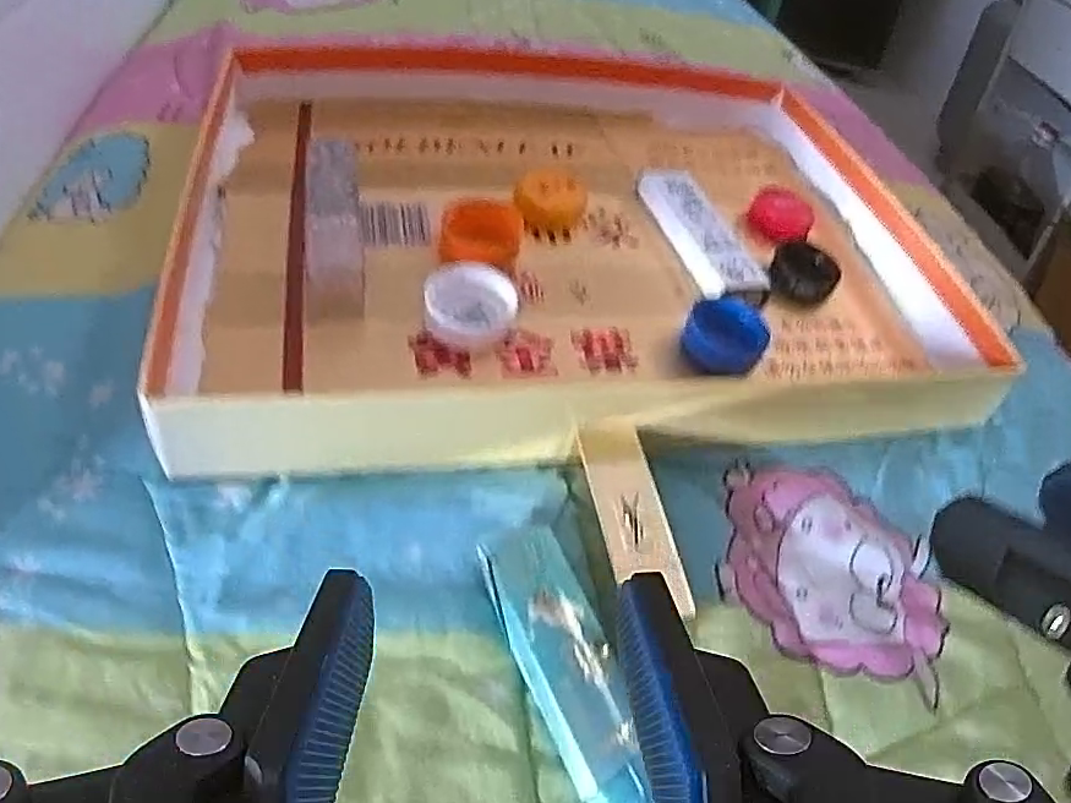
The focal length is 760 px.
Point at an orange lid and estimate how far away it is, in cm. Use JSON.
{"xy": [476, 228], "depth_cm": 27.7}
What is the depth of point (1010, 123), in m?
1.272
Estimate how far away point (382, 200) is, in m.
0.294
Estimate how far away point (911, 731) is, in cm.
17.2
